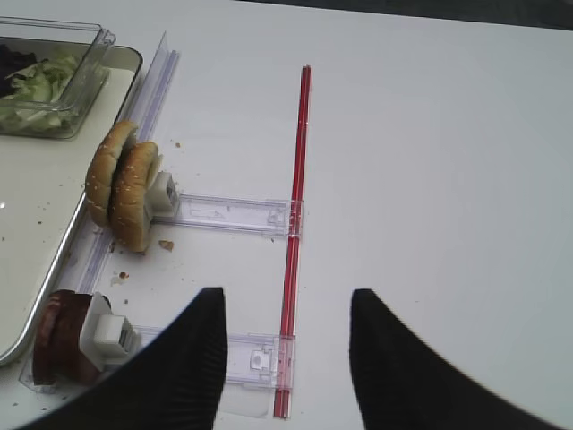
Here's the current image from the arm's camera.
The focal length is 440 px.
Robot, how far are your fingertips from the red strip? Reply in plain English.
Something like 24.5 cm.
